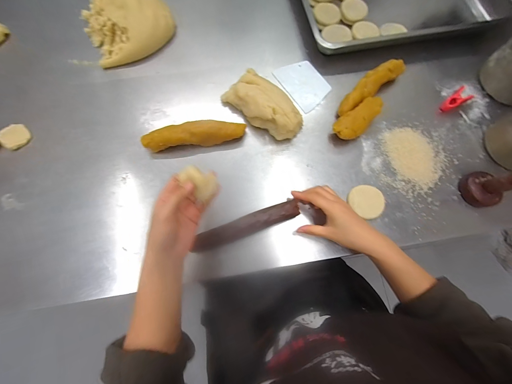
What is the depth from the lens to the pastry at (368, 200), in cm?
41.8
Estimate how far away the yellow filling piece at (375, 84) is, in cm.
46.9
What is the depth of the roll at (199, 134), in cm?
43.1
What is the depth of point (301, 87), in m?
0.488
